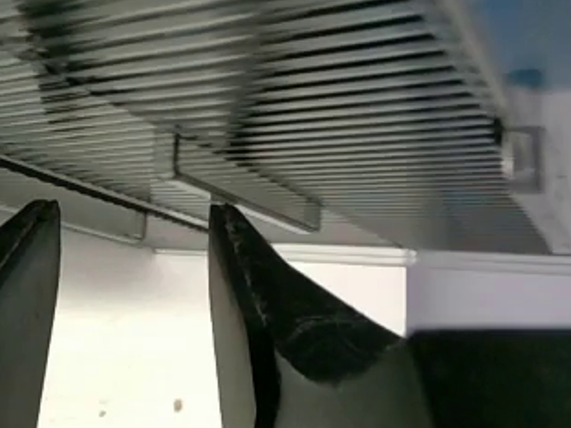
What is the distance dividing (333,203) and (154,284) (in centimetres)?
15.3

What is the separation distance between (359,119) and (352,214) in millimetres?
79

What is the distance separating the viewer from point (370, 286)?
0.593 meters

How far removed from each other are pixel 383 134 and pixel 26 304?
62mm

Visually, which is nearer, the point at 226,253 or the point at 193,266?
the point at 226,253

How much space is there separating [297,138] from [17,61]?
4.8cm

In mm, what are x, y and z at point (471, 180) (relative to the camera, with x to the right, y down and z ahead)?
(34, -7, 141)

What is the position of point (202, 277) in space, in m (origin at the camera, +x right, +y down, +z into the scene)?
(-0.040, 0.030, 0.346)

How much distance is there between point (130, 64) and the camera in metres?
0.091

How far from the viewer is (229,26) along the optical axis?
0.079 meters

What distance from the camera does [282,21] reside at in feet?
0.255

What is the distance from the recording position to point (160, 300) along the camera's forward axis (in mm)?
311

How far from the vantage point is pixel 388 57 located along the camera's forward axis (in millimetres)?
86

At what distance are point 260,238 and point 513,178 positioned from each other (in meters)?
0.040

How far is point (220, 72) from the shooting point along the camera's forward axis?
0.304 ft

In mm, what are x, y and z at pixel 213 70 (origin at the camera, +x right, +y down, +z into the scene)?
(-9, -19, 92)

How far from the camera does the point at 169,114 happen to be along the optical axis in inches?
4.37

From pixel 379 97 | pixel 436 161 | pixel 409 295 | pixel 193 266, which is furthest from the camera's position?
pixel 409 295

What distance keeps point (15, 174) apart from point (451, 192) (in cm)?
9.4

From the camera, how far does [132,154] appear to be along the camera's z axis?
137 millimetres

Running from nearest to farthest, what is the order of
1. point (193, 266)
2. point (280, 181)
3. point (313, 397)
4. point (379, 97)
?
1. point (313, 397)
2. point (379, 97)
3. point (280, 181)
4. point (193, 266)

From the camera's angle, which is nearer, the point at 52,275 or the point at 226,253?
the point at 226,253

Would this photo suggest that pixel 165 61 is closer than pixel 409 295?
Yes
